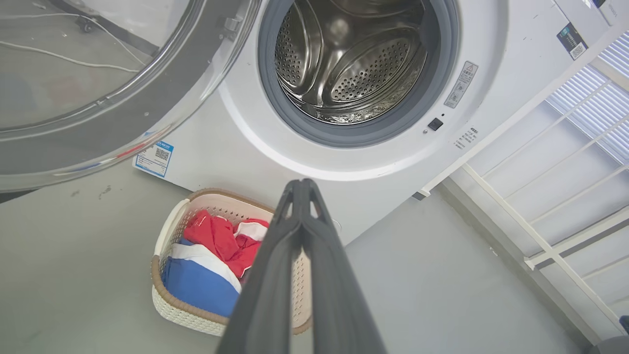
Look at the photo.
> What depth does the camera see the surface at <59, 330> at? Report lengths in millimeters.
It's 346 millimeters away.
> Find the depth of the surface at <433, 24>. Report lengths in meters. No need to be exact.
0.39 meters from the camera.
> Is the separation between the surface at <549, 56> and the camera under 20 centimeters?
No.
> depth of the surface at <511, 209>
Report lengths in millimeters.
The depth is 1633 millimeters.
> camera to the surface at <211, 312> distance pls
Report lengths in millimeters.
347 millimeters or so.
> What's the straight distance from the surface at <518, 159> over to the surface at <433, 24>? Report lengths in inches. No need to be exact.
That's roughly 67 inches.
